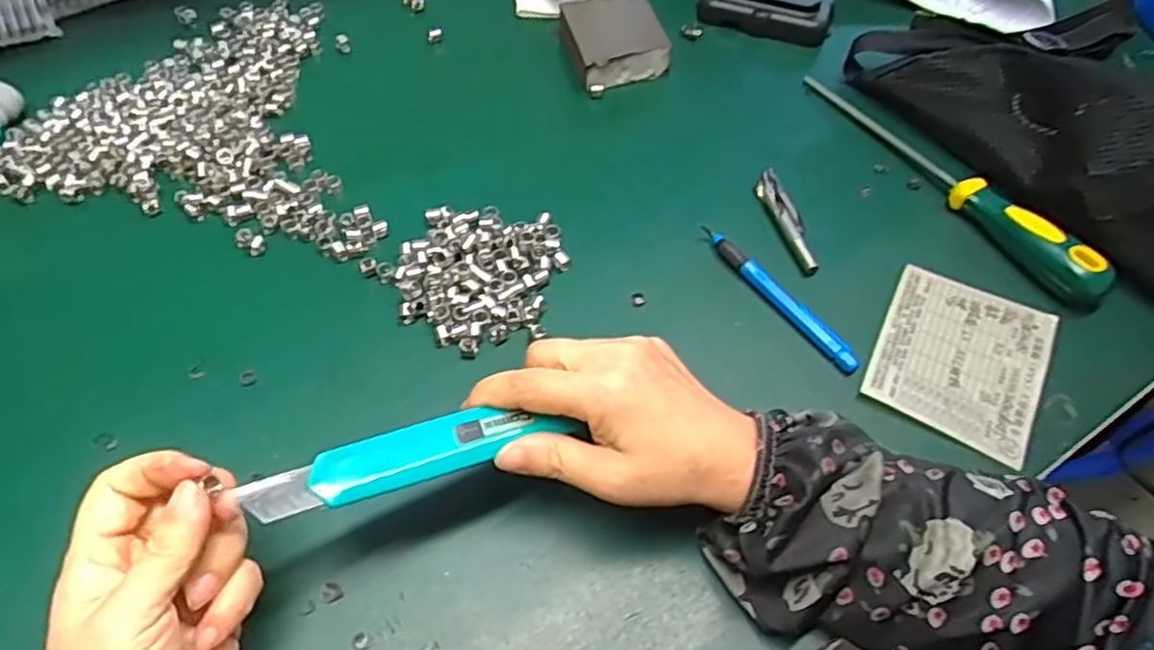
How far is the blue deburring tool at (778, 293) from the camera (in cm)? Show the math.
Edges: (702, 226), (857, 370)
Real size across the line of sight ~ 12.5 cm
Size in pixels = sqrt((857 - 702)**2 + (370 - 226)**2) = 212 px
Focal length ~ 700 px
Depth = focal length * real size / size in pixels = 700 * 12.5 / 212 = 41.3 cm
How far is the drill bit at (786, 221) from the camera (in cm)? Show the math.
Edges: (760, 174), (818, 270)
Real size across the line of sight ~ 7.2 cm
Size in pixels = sqrt((818 - 760)**2 + (270 - 174)**2) = 112 px
Depth = focal length * real size / size in pixels = 700 * 7.2 / 112 = 45.0 cm
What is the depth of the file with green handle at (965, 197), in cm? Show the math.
Edges: (806, 75), (1103, 298)
Real size across the line of sight ~ 24.2 cm
Size in pixels = sqrt((1103 - 806)**2 + (298 - 75)**2) = 371 px
Depth = focal length * real size / size in pixels = 700 * 24.2 / 371 = 45.7 cm
